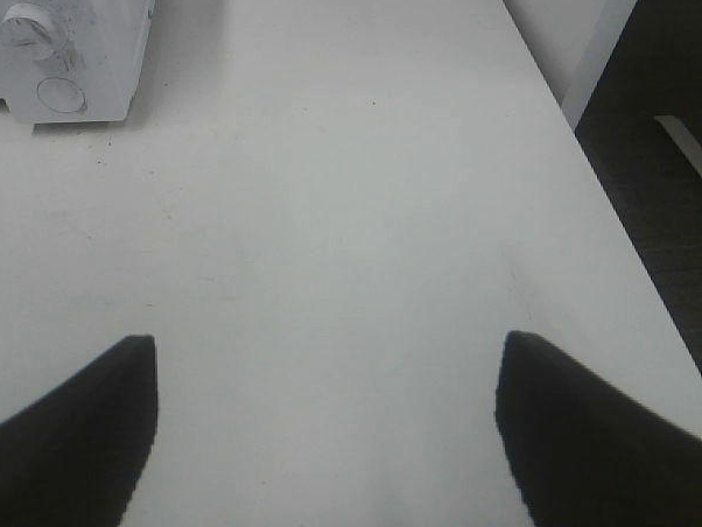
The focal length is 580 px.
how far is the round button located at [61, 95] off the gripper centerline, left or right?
Left: 211 mm.
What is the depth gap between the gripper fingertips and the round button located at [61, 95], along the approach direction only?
About 391 mm.
